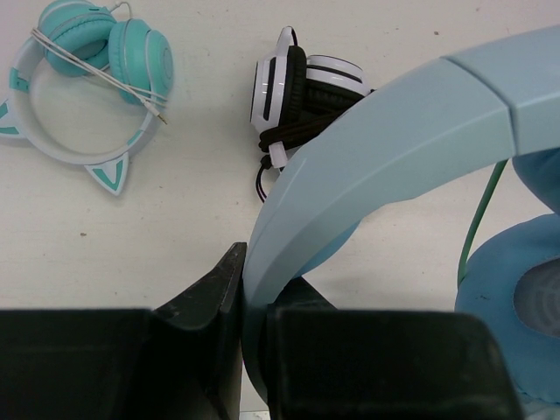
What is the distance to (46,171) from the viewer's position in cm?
40.9

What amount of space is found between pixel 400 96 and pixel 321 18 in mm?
452

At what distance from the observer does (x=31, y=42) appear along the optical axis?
0.375 metres

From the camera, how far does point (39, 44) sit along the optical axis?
1.227 feet

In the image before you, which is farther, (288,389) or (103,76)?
(103,76)

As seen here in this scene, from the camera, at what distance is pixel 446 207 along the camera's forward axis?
44.1 cm

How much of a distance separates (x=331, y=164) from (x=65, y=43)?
1.309ft

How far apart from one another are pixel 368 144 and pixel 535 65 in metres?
0.032

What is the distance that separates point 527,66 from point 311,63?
325 millimetres

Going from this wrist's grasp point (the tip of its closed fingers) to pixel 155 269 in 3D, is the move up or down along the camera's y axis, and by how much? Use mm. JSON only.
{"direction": "down", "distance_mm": 49}

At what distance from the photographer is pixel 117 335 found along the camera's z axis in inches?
1.31

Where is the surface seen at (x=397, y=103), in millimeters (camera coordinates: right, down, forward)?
(26, -23, 73)

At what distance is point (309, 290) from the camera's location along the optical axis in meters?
0.091

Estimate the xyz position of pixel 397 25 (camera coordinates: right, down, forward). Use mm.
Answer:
(170, -256, 465)

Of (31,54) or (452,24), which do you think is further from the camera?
(452,24)

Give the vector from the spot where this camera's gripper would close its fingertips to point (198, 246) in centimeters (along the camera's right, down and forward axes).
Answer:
(-8.5, 2.3, 26.4)

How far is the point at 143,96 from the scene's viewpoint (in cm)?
37.3

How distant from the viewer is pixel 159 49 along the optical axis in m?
0.369

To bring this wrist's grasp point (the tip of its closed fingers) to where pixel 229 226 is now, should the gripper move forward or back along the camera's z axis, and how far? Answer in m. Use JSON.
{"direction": "forward", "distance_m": 0.269}

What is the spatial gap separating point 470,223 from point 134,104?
45.2cm

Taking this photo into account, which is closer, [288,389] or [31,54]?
[288,389]

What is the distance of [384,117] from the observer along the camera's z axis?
0.073 metres

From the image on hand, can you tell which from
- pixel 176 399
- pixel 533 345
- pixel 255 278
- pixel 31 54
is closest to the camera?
pixel 176 399

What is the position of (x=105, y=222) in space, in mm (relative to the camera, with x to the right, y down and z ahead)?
(-201, 11, 408)

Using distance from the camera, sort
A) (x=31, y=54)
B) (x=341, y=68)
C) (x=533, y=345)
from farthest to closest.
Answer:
(x=31, y=54)
(x=341, y=68)
(x=533, y=345)

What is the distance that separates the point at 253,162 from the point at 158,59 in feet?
0.509

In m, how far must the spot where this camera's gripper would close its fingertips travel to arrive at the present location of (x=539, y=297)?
0.127
